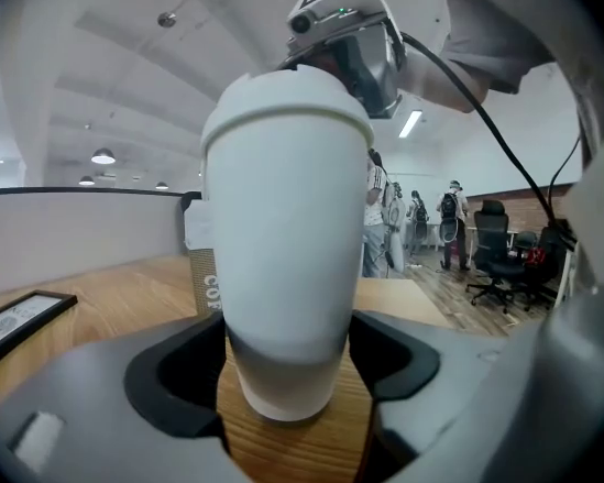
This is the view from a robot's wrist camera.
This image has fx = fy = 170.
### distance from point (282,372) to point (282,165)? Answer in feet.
0.3 feet.

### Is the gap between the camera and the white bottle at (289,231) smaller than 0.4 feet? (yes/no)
Yes.

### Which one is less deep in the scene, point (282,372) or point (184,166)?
Point (282,372).

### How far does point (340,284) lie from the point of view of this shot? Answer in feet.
0.2 feet.

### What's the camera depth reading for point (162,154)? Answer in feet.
14.4 feet.

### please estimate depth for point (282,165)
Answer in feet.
0.2 feet.

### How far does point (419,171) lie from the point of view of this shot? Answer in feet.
13.8 feet.

